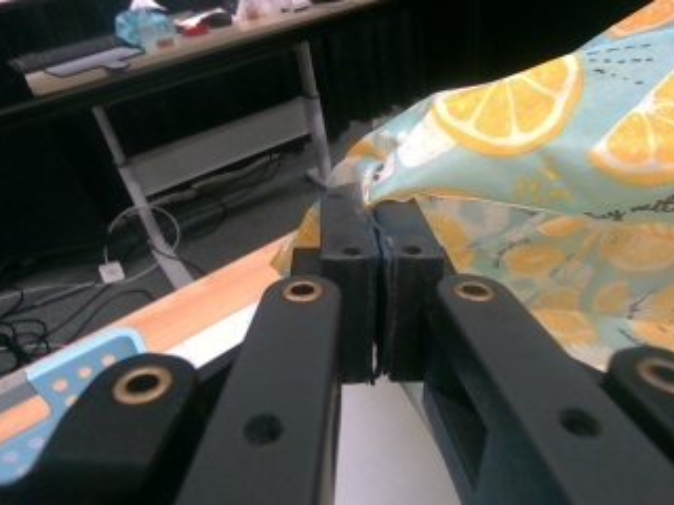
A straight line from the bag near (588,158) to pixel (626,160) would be 0.9 centimeters long.
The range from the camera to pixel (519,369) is 6.1 centimeters.
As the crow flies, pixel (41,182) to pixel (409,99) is 183.9 centimeters.
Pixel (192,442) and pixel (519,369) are 4.5 centimeters apart.
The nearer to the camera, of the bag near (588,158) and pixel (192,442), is pixel (192,442).
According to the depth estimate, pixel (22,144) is 142.1 centimeters from the camera.
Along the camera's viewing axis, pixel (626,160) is 10.9 centimeters out.
